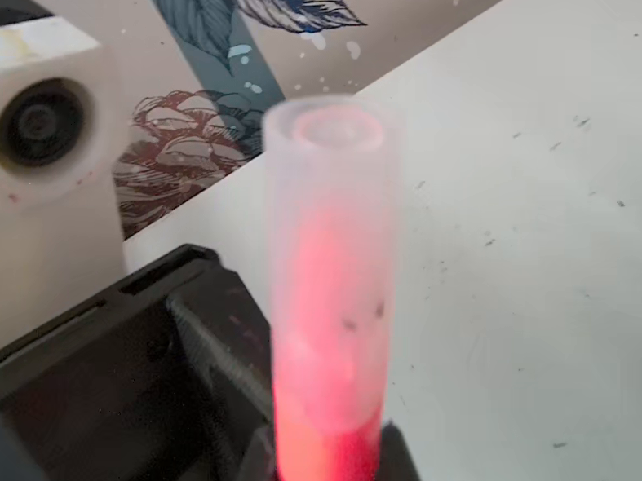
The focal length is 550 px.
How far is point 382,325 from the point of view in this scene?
6.9cm

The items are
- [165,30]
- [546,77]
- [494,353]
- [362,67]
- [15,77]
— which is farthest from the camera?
[362,67]

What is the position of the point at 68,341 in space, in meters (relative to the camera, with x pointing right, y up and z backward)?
(-0.064, -0.023, -0.146)

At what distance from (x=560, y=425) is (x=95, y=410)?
0.328 meters

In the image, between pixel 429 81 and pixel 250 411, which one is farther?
pixel 429 81

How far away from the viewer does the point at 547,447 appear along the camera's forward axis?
382mm

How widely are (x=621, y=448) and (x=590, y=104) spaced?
0.992ft

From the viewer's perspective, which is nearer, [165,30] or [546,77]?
[546,77]

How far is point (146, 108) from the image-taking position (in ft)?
2.168

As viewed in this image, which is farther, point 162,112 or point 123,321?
point 162,112

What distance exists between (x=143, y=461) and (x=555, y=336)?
338mm

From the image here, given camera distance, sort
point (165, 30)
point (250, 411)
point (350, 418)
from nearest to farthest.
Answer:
point (350, 418) → point (250, 411) → point (165, 30)

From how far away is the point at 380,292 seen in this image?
0.218ft

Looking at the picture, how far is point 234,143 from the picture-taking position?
734mm

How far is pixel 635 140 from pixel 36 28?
1.660 feet

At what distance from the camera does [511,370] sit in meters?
0.417

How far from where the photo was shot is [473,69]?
619mm

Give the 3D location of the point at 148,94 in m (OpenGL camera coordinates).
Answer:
(-0.210, 0.169, -0.652)

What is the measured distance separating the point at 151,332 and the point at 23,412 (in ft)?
0.110

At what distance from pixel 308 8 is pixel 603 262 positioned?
43.5 cm

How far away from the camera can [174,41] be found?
2.047 ft

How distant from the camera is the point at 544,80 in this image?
1.860ft

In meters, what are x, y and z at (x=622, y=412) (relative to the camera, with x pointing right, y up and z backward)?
(0.195, -0.100, -0.375)
